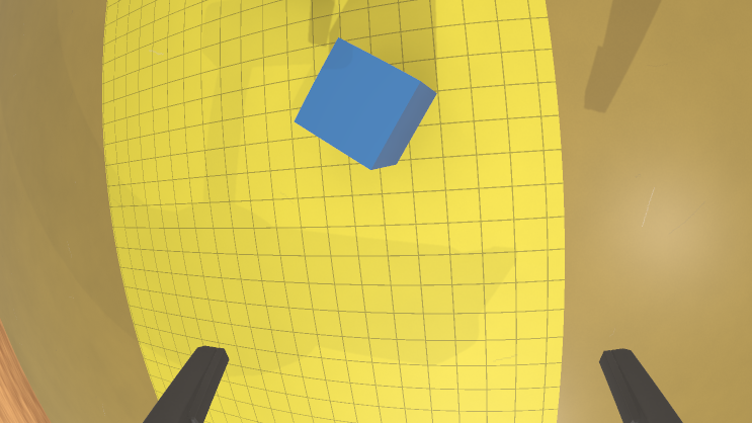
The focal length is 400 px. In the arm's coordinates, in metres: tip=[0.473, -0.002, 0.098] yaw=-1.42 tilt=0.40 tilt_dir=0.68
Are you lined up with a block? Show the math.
Block: pixel (364, 106)
Where the gripper would land: (450, 277)
Error right in the picture ≈ -0.027 m
Error up in the picture ≈ 0.070 m
Picture right, in the arm's axes = (cos(yaw), sin(yaw)) = (cos(-1.42), sin(-1.42)) = (0.150, -0.989)
Picture up, in the arm's axes = (-sin(yaw), cos(yaw)) = (0.989, 0.150)
Move = error right × picture right + error up × picture up = -0.027 × (0.150, -0.989) + 0.070 × (0.989, 0.150) = (0.065, 0.037) m
Target = tip + move = (0.473, -0.002) + (0.065, 0.037) = (0.538, 0.035) m
Distance to move = √(0.065² + 0.037²) = 0.075 m
Lined up (within 0.02 m)? 0.075 ≥ 0.02, so no
